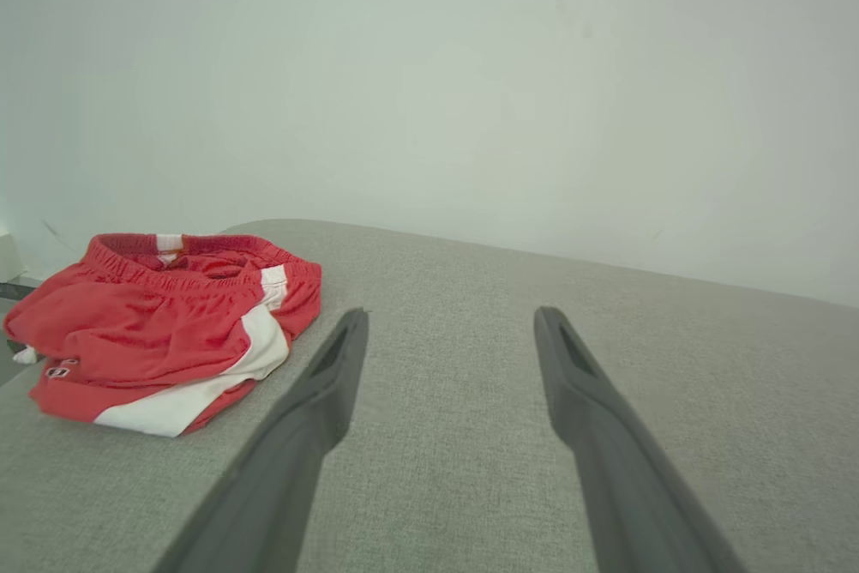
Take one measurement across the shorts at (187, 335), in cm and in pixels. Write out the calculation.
Real span ≈ 18.5 cm
Endpoints: (5, 333), (297, 337)
Span in the image = √((297 - 5)² + (337 - 333)²) = 292 px
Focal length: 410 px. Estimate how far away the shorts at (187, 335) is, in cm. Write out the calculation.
Distance = focal length × real span / span in the image = 410 × 18.5 / 292 = 26.0 cm
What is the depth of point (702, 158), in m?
0.57
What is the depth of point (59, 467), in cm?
21.1
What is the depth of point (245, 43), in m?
0.55
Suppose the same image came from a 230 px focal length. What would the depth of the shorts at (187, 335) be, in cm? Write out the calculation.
Distance = focal length × real span / span in the image = 230 × 18.5 / 292 = 14.6 cm
